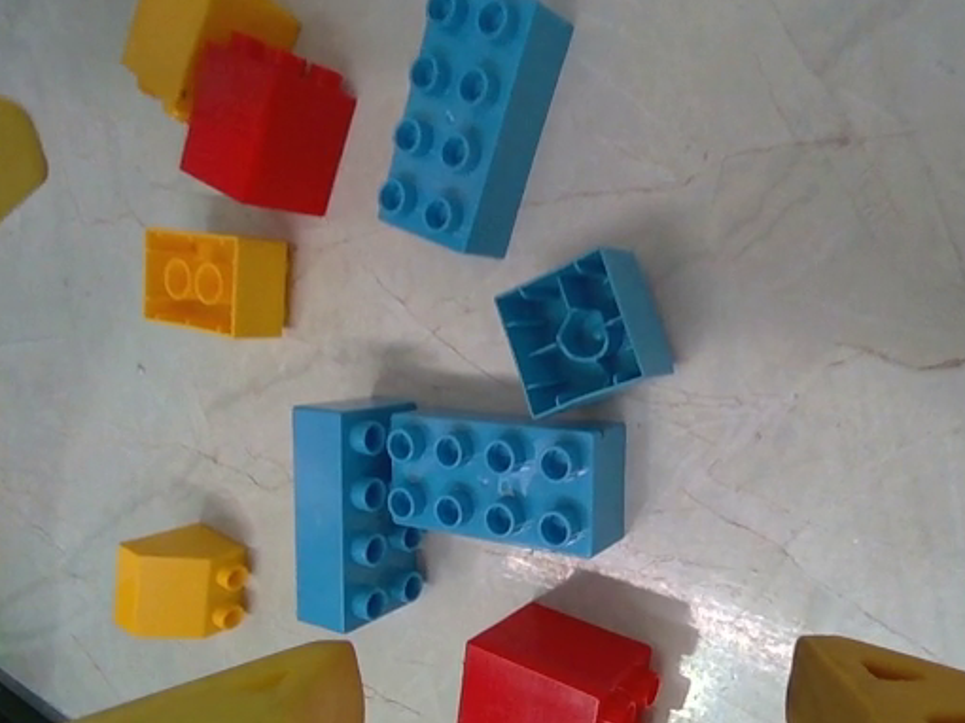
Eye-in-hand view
If you scatter-plot the objects' pixel coordinates on matplotlib's default y-up axes without inverting them, which of the long blue lego at (x=487, y=67) or the red lego at (x=559, y=689) is plotted higher?
the red lego
Scanning this photo from bottom to top, which of the blue brick at (x=487, y=477) or the red lego at (x=559, y=689) do you reach last?
the blue brick
